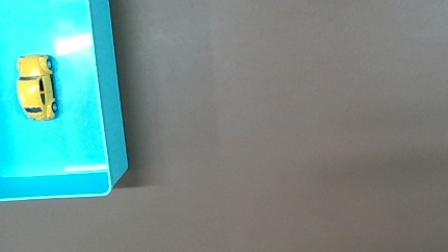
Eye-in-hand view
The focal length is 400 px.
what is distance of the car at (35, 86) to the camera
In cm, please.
62.2
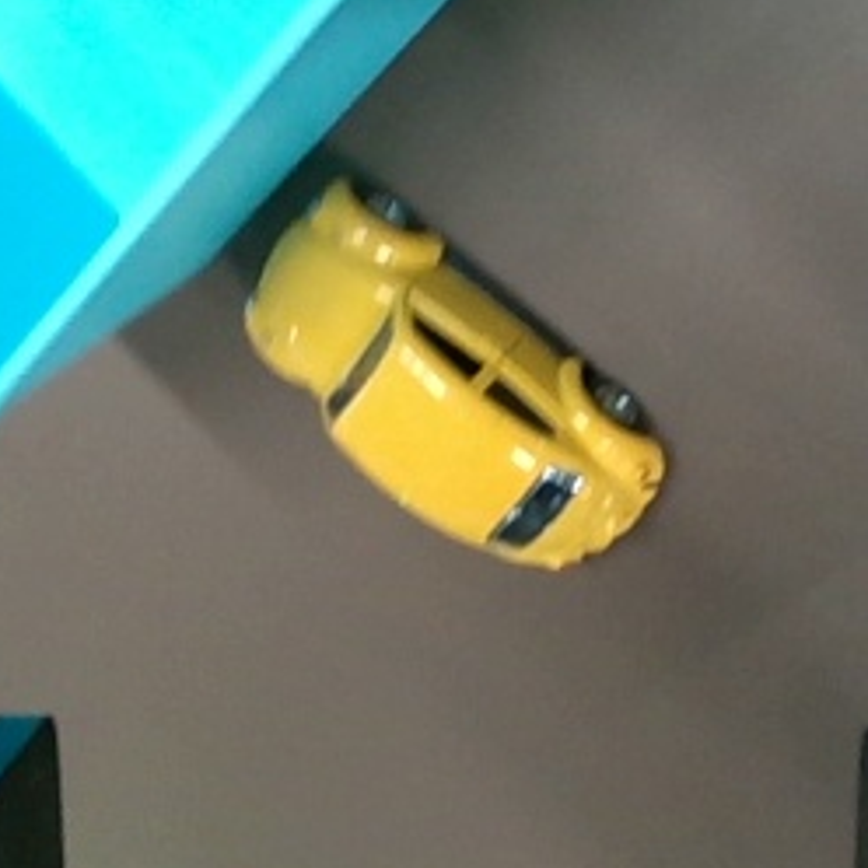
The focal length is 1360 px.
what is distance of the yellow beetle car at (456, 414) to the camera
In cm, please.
29.9
